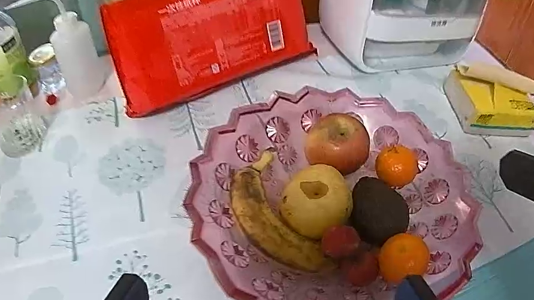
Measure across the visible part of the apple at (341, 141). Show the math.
Real size ≈ 6.6 cm
Endpoints: (307, 131), (370, 151)
Apparent size = √((370 − 307)² + (151 − 131)²) = 66 px
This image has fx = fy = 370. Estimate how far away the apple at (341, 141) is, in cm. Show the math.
Distance from the camera = focal length × real size ÷ apparent size = 370 × 6.6 ÷ 66 = 37.0 cm
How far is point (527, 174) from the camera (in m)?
0.128
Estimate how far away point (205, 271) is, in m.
0.343
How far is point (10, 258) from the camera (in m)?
0.335
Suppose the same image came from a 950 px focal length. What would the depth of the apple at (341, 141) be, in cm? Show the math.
Distance from the camera = focal length × real size ÷ apparent size = 950 × 6.6 ÷ 66 = 95.0 cm
